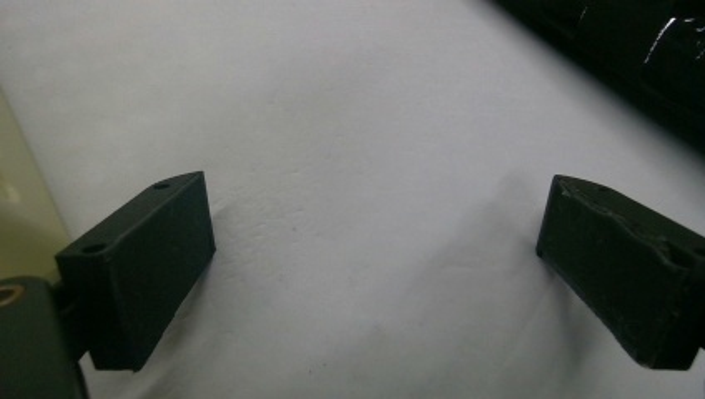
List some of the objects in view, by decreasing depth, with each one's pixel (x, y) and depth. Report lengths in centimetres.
1. black glossy object: [652, 52]; 11.2 cm
2. pale yellow object: [32, 231]; 8.1 cm
3. black glossy object: [639, 270]; 6.8 cm
4. black glossy object: [128, 275]; 6.6 cm

